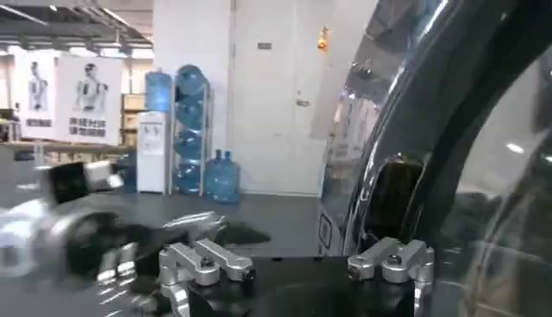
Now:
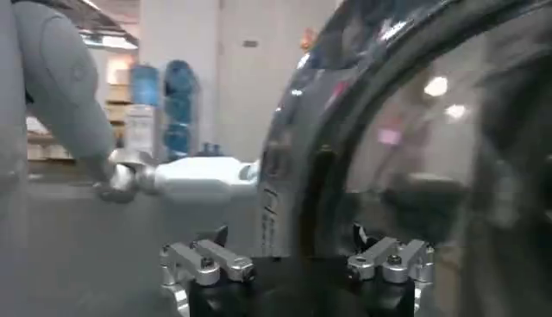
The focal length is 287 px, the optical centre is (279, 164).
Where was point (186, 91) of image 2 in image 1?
[197, 97]
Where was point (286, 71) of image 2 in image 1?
[304, 72]
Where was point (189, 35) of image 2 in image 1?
[202, 40]
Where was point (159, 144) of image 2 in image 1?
[170, 151]
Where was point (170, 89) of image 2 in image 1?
[180, 94]
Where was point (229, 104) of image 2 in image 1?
[243, 109]
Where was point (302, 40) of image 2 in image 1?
[319, 40]
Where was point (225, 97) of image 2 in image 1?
[239, 102]
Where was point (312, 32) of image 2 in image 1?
[328, 30]
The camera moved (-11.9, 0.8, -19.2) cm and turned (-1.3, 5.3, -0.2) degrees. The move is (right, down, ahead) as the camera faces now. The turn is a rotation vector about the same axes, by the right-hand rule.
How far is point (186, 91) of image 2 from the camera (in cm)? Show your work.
Match in image 1: (197, 97)
Lens distortion: small
Corrected for the turn = (197, 97) rotated by (1.3, -5.3, 0.2) degrees = (167, 88)
Disparity in x = 167 - 186 = -19 px
Pixels from centre = 167 - 279 = -112 px
Depth = (focal length * move right - pixels from centre * move ahead) / disparity = (287 * (-11.9) - (-112) * (-19.2)) / (-19) = (-3415.3 - 2150.4) / (-19) = -5565.7 / (-19) = 292.9 cm
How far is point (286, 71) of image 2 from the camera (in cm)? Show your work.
Match in image 1: (304, 72)
Lens distortion: small
Corrected for the turn = (304, 72) rotated by (1.3, -5.3, 0.2) degrees = (278, 65)
Disparity in x = 278 - 286 = -8 px, too small to triangulate
Estimated depth ~ 342.2 cm
